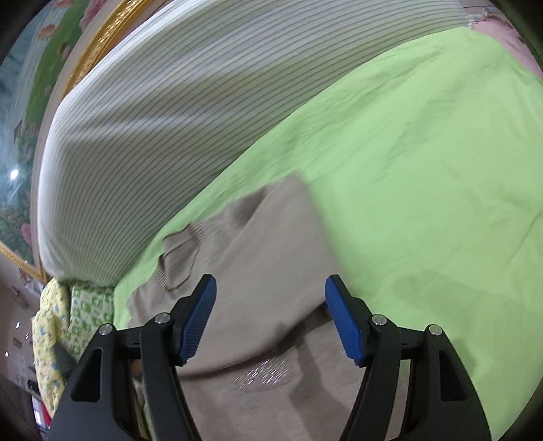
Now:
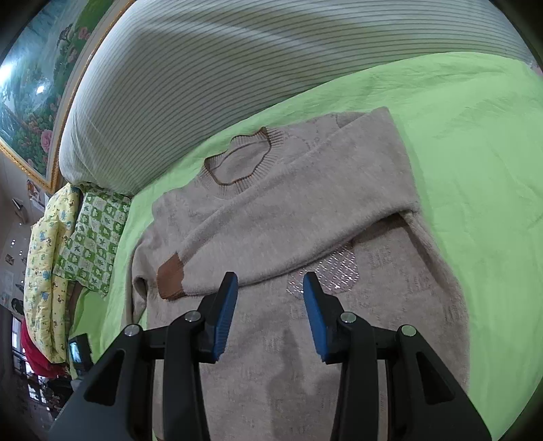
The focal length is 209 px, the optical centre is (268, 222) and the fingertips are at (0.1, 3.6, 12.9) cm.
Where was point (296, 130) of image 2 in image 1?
[218, 222]
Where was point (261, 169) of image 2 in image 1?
[195, 271]
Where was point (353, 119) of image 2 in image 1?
[264, 198]
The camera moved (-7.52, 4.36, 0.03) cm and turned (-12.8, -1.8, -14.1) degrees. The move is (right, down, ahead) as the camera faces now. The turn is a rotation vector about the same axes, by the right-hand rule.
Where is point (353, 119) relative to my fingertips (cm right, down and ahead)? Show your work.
Same point in image 1: (264, 198)
Lens distortion: too large to triangulate
Depth ≈ 23.5 cm
Right of the camera ≈ 11.3 cm
Down from the camera ≈ -13.6 cm
Offset = (right, down, depth) − fingertips = (11.3, -13.6, 23.5) − (0.1, 3.6, 12.9) = (11.2, -17.2, 10.6) cm
Between the fingers? no
